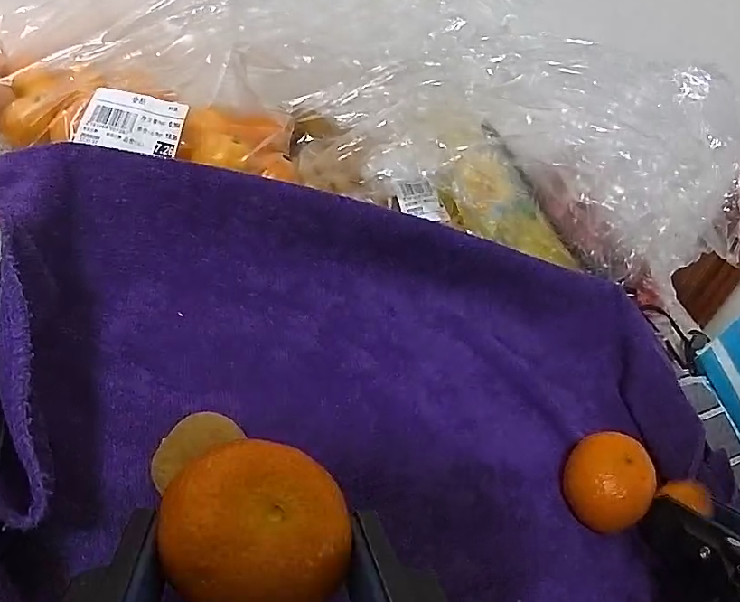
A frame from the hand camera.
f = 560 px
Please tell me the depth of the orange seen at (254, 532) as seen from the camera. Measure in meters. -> roughly 0.091 meters
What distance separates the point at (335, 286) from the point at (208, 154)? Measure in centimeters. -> roughly 8.8 centimeters
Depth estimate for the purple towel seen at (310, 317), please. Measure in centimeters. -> roughly 22.7 centimeters
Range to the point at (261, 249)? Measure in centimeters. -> roughly 23.3 centimeters
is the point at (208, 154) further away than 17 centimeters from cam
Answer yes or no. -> yes
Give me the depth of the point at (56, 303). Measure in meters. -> roughly 0.157 meters
